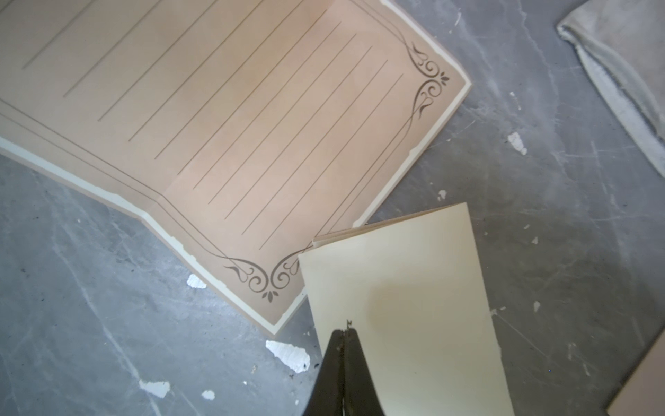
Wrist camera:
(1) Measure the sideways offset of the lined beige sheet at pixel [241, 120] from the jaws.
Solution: 5.8 centimetres left
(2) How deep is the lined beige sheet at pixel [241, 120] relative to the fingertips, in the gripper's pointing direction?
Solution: Roughly 7.9 centimetres
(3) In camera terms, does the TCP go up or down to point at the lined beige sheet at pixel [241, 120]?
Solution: Up
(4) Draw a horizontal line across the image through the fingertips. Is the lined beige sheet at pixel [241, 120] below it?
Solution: No
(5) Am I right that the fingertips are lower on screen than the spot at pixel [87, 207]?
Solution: Yes
